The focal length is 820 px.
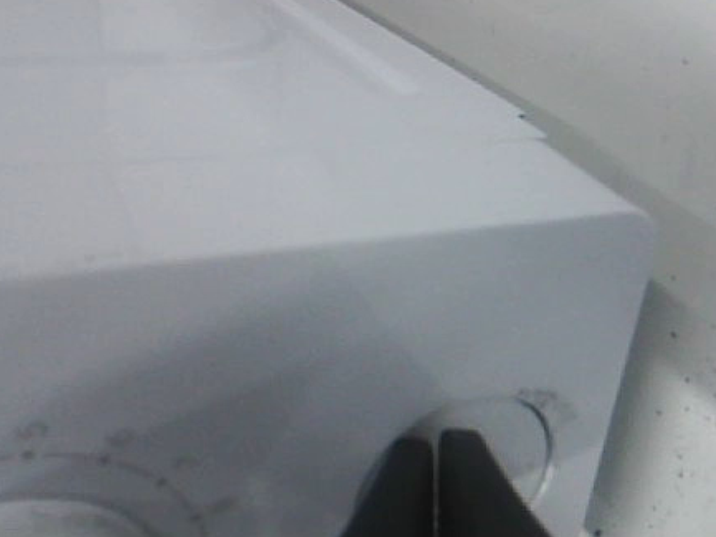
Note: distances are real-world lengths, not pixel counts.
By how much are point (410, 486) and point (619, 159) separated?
0.269 ft

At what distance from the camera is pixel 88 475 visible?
9.8 cm

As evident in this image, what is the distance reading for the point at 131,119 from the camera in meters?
0.128

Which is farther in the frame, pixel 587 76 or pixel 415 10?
pixel 415 10

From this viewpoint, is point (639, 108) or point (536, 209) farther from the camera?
point (639, 108)

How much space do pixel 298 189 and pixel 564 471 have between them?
6.3cm

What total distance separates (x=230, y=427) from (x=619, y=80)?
3.76 inches

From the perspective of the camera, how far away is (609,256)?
116 mm

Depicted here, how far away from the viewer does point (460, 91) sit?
16.4cm

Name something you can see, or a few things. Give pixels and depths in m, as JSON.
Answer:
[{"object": "round button", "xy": [528, 415], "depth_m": 0.122}]

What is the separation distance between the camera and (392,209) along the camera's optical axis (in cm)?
11.1

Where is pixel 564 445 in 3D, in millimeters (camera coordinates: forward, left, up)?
(128, -33, -28)

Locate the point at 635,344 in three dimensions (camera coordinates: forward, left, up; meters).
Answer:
(0.151, -0.052, -0.014)

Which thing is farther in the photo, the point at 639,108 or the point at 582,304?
the point at 639,108

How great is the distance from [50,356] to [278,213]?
0.104 feet

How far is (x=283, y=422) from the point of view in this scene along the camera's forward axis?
0.105 m

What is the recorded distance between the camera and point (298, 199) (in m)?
0.111

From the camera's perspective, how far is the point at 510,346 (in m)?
0.115
